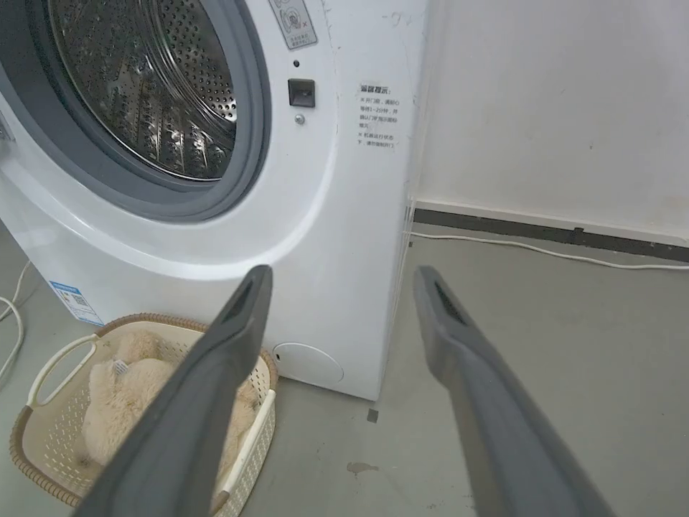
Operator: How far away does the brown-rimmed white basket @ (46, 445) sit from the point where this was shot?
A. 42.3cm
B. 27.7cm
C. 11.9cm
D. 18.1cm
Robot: A.
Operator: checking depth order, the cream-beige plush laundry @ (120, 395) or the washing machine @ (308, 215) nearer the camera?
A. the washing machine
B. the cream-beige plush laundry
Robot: A.
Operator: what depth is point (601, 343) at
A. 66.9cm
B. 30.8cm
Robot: A.
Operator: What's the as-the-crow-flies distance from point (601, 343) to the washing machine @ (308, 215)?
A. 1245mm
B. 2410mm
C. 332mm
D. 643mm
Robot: D.
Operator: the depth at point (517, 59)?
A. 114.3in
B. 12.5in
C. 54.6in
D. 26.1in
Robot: D.
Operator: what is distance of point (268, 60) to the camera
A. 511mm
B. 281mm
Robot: B.
